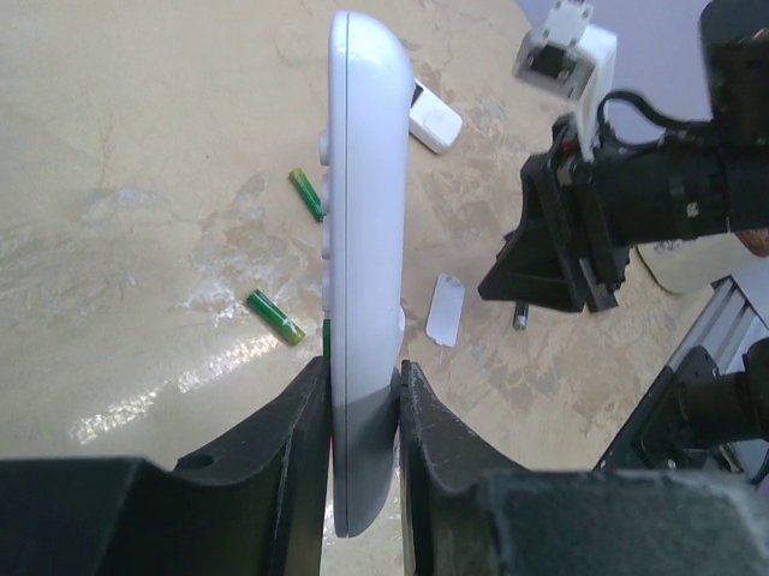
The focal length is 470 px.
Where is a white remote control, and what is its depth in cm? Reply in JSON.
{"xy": [364, 141], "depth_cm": 9.7}
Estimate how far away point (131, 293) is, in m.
0.266
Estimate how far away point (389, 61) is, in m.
0.094
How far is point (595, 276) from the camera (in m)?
0.287
